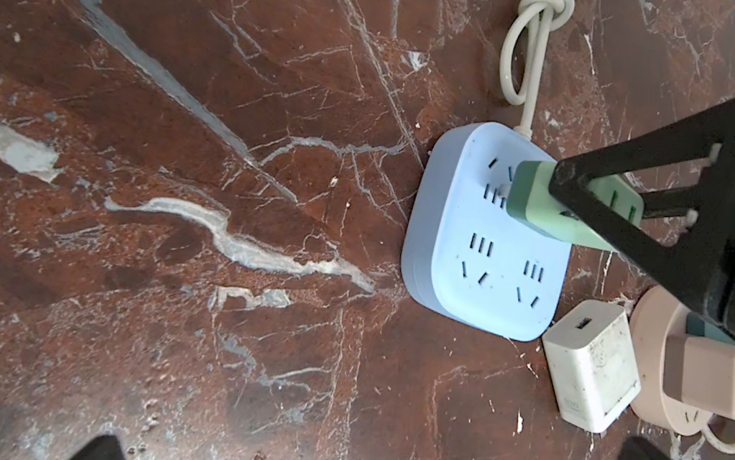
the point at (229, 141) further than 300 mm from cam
no

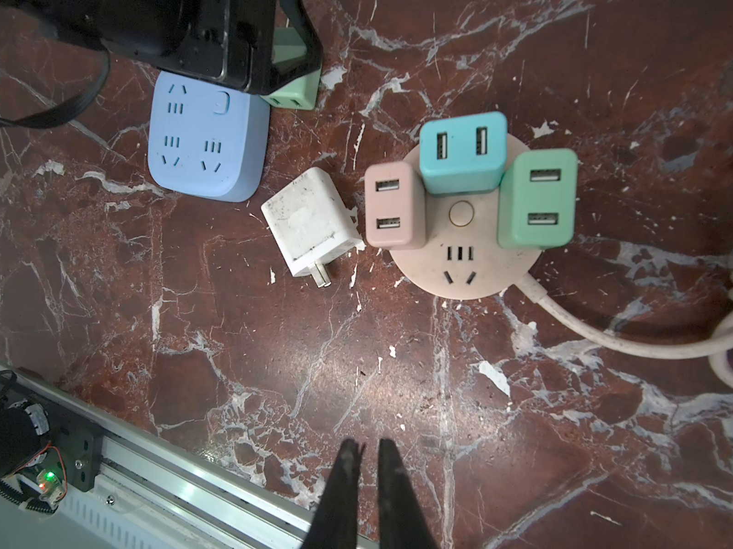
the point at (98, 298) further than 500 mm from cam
no

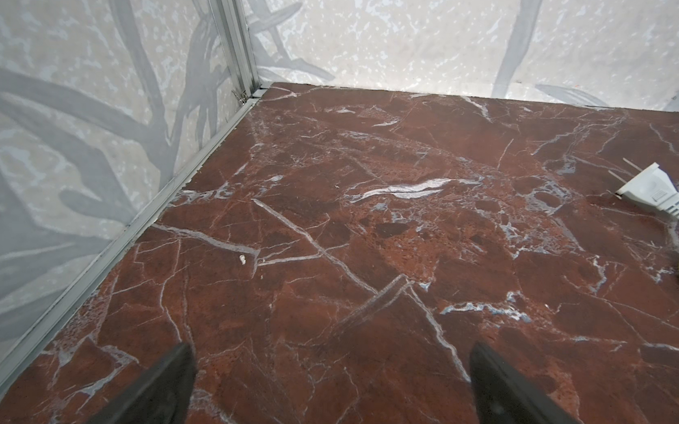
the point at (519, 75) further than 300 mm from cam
yes

